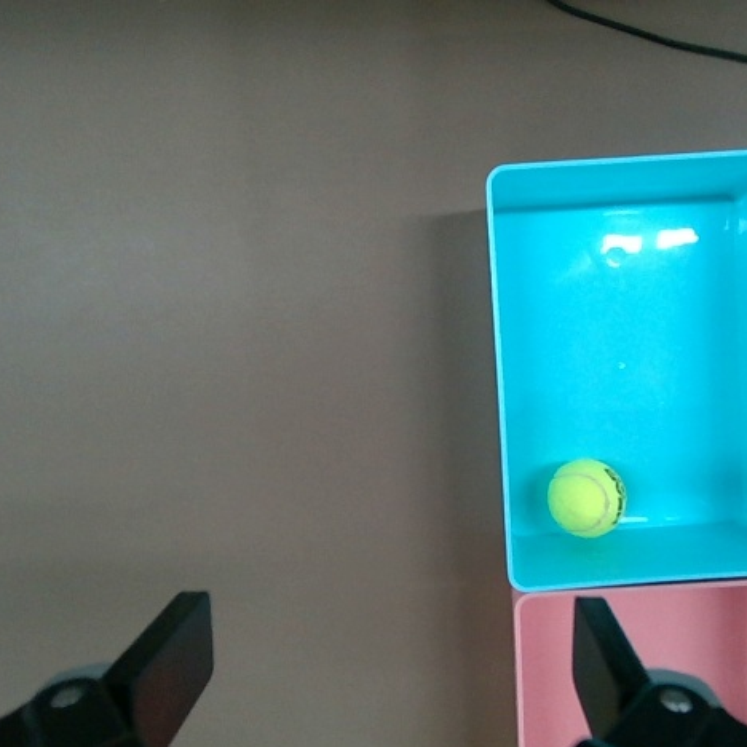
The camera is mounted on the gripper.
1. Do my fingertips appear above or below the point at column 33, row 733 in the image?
above
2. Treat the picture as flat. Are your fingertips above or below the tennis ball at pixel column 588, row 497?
below
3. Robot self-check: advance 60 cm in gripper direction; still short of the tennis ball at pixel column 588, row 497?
nope
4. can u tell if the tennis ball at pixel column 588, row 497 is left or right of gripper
right
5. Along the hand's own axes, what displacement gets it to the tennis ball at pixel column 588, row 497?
right: 13.8 cm, down: 7.3 cm, forward: 34.1 cm
